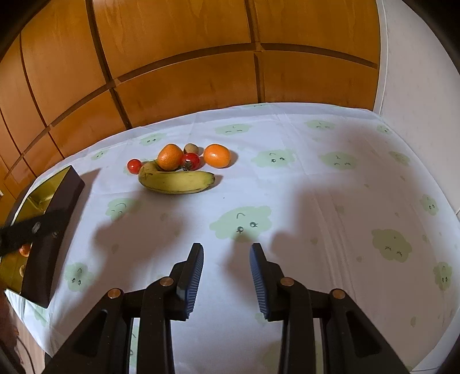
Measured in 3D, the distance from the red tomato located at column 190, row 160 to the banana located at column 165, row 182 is five centimetres.
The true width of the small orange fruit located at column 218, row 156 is four centimetres.
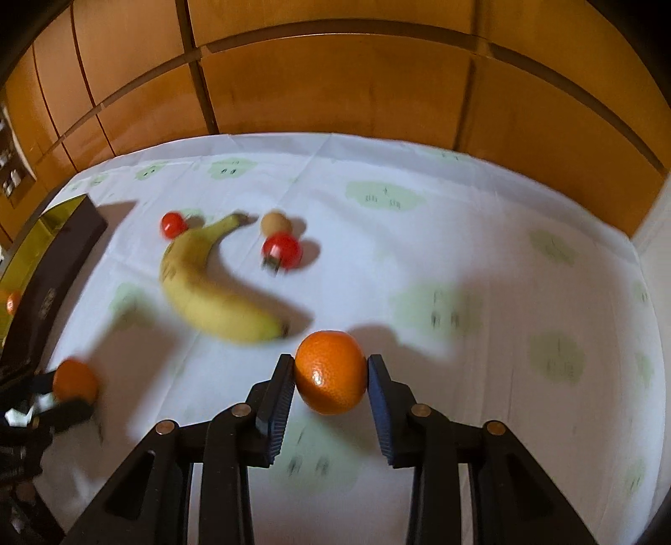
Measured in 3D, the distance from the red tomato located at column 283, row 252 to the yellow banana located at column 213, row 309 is six centimetres.
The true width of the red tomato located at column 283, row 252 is three centimetres.
